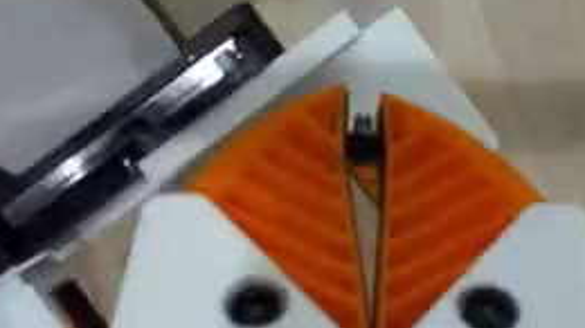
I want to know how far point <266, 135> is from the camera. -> The distance from the camera to point <266, 135> is 0.163m.
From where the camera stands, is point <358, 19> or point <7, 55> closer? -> For point <358, 19> versus point <7, 55>, closer to the camera is point <7, 55>.
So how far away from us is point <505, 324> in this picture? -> Relative to the camera, point <505, 324> sits at a depth of 0.120m.
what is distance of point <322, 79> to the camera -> Point <322, 79> is at a depth of 0.231m.
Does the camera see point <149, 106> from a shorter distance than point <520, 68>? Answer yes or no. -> Yes
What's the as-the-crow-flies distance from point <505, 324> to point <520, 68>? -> A straight line from point <505, 324> to point <520, 68> would be 0.298m long.
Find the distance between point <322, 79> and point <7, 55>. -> As the crow flies, point <322, 79> to point <7, 55> is 0.084m.
